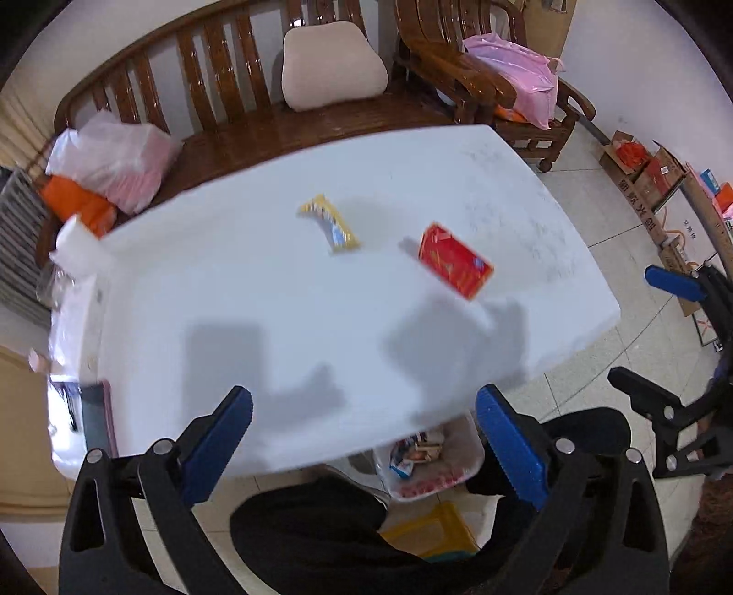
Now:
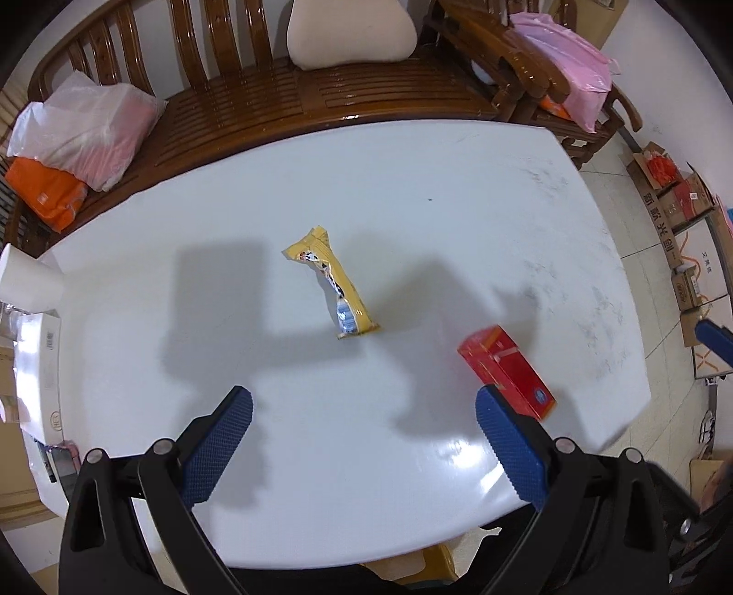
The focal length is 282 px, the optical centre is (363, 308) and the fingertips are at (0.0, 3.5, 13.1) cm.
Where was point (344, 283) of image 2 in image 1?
[336, 217]
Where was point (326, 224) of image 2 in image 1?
[324, 192]
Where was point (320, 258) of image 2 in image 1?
[321, 206]
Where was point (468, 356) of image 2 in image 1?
[424, 253]
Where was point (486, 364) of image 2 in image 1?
[432, 250]
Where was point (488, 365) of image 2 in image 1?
[433, 249]
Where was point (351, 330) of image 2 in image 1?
[341, 242]
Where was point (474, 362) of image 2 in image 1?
[427, 255]
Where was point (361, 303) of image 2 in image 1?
[348, 228]
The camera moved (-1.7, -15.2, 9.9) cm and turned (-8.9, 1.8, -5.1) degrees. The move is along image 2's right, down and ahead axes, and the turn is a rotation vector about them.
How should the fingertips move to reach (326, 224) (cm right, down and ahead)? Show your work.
Match in image 1: (324, 192)
Lens distortion: too large to triangulate
Depth ≈ 26.9 cm
Right of the camera ≈ -3.7 cm
Down from the camera ≈ -8.3 cm
From the fingertips = (right, down, depth) - fingertips = (-3.7, -8.3, 26.9) - (0.0, 3.5, 13.1) = (-3.7, -11.8, 13.8) cm
Between the fingers? no
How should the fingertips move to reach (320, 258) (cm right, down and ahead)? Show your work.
Match in image 1: (321, 206)
Lens distortion: too large to triangulate
Depth ≈ 22.6 cm
Right of the camera = (x - centre x) · depth / focal length = (320 - 363) · 22.6 / 282 = -3.4 cm
Down from the camera = (y - centre y) · depth / focal length = (258 - 308) · 22.6 / 282 = -4.0 cm
From the fingertips = (right, down, depth) - fingertips = (-3.4, -4.0, 22.6) - (0.0, 3.5, 13.1) = (-3.4, -7.5, 9.5) cm
Between the fingers? no
